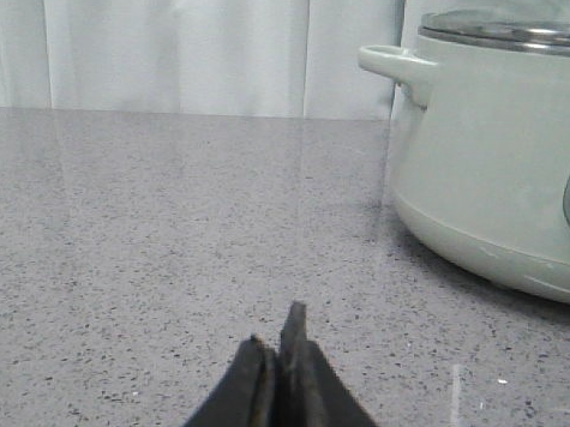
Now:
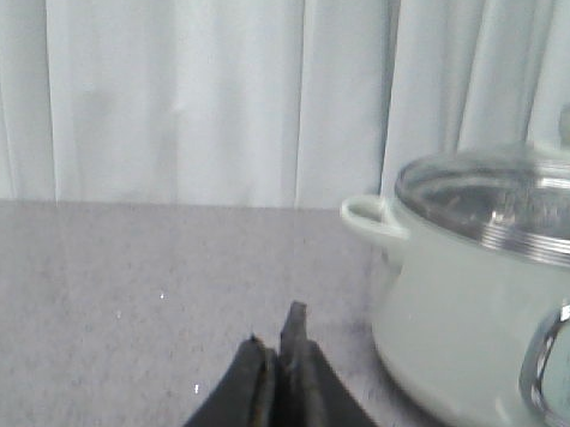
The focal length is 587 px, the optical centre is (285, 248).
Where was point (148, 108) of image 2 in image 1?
[146, 5]
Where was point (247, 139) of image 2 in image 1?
[252, 41]
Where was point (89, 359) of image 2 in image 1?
[87, 226]
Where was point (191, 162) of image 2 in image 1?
[193, 66]
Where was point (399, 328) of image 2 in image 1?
[423, 172]
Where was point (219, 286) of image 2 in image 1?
[224, 173]
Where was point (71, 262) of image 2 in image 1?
[68, 154]
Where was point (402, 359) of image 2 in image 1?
[427, 206]
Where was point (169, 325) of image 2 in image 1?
[172, 202]
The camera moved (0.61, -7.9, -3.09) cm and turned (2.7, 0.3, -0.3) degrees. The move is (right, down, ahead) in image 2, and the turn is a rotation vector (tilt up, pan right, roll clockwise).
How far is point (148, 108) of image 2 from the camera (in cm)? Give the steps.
In image 1: (146, 5)
Lens distortion: small
Without the rotation = (146, 5) rotated by (-2.7, -0.3, 0.3) degrees = (146, 36)
Parallax in y = 36 - 108 = -72 px
Pixels from centre = 36 - 248 = -212 px
Depth = (focal length · move down - pixels from centre · move ahead) / parallax = (587 · (-7.9) - (-212) · (-3.09)) / (-72) = (-4637.3 - 655.08) / (-72) = -5292.38 / (-72) = 73.5 cm
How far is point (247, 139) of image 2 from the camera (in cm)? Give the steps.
In image 1: (252, 41)
Lens distortion: small
Without the rotation = (252, 41) rotated by (-2.7, -0.3, 0.3) degrees = (250, 71)
Parallax in y = 71 - 139 = -68 px
Pixels from centre = 71 - 248 = -177 px
Depth = (focal length · move down - pixels from centre · move ahead) / parallax = (587 · (-7.9) - (-177) · (-3.09)) / (-68) = (-4637.3 - 546.93) / (-68) = -5184.23 / (-68) = 76.2 cm
